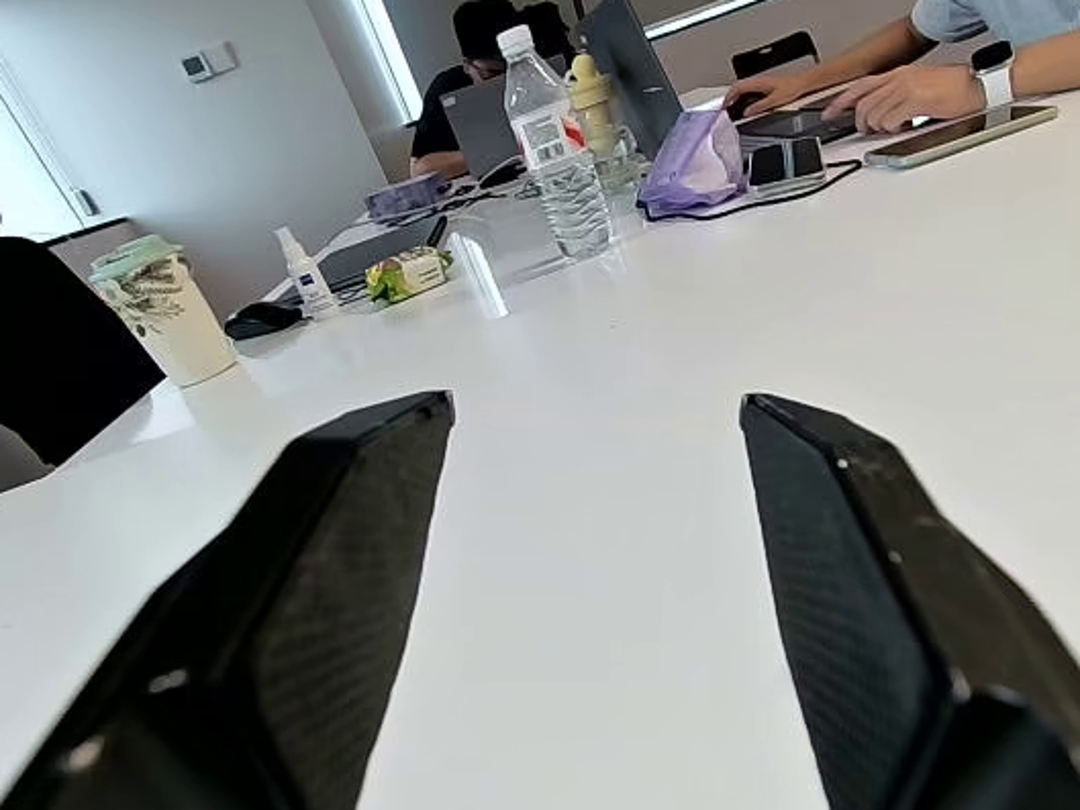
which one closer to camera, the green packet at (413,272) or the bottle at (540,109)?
The bottle is nearer the lens.
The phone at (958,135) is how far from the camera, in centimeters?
The phone at (958,135) sits about 59.0 centimeters away.
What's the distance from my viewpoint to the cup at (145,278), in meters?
Close to 0.620 meters.
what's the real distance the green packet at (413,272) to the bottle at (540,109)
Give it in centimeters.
I'd say 25.1 centimeters.
